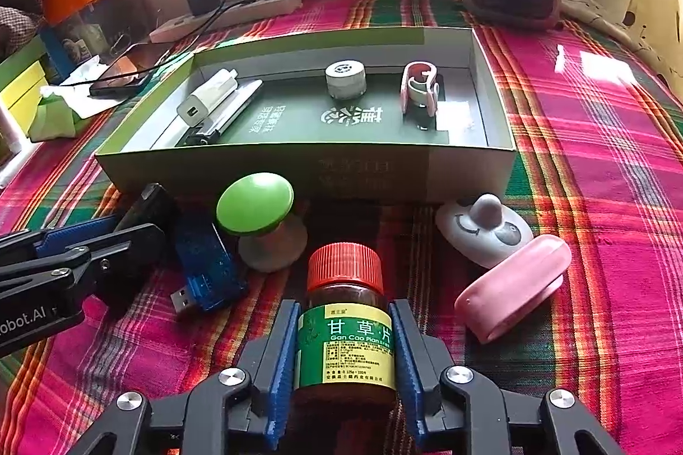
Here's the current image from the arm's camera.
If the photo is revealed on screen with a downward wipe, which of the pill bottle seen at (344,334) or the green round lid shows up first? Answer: The green round lid
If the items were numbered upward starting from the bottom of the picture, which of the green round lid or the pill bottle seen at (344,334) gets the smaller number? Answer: The pill bottle
